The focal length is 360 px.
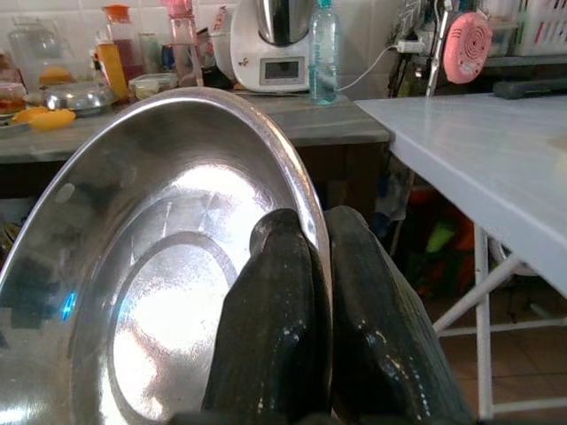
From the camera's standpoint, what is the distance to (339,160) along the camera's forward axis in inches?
25.84

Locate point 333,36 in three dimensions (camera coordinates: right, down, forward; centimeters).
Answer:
(11.0, -38.1, 79.7)

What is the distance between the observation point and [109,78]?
37.13 inches

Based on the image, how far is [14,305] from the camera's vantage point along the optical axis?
160 millimetres

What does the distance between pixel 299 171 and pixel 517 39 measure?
1.088 m

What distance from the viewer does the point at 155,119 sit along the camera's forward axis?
0.140 m

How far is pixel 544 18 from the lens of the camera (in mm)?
864

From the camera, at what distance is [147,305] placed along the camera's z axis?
155 mm

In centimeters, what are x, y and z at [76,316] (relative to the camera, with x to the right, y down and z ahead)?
(-9.8, 5.1, 16.9)

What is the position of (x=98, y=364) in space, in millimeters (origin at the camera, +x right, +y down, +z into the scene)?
(-81, 69, 158)

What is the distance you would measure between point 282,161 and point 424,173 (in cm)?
48.5

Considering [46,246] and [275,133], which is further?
[46,246]

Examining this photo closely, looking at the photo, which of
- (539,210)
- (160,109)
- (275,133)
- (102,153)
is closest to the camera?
(275,133)

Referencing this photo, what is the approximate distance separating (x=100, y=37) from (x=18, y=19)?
0.737 feet

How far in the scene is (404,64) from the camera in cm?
107.6

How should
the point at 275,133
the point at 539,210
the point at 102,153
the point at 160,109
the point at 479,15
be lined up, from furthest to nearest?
the point at 479,15
the point at 539,210
the point at 102,153
the point at 160,109
the point at 275,133

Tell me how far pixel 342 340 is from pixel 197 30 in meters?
1.233

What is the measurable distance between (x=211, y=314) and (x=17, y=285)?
3.87 inches

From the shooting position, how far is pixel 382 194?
102.9cm

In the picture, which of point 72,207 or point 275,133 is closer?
point 275,133

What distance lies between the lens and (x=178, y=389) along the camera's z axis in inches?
5.10

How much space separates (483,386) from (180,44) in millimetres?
1157
